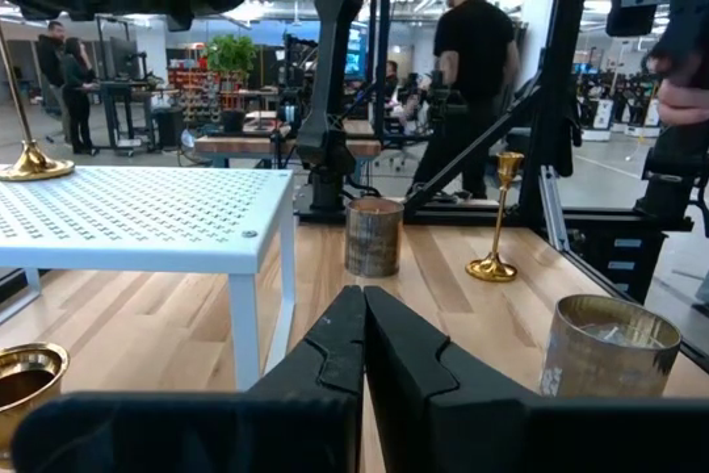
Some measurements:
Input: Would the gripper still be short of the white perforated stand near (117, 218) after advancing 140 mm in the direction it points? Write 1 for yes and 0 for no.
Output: 1
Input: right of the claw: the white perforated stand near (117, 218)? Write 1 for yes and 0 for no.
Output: 0
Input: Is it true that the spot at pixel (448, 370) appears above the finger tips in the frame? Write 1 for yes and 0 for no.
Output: 0
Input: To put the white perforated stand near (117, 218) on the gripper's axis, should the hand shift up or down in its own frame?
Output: down
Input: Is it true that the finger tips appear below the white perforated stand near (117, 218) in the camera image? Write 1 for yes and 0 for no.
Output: 1
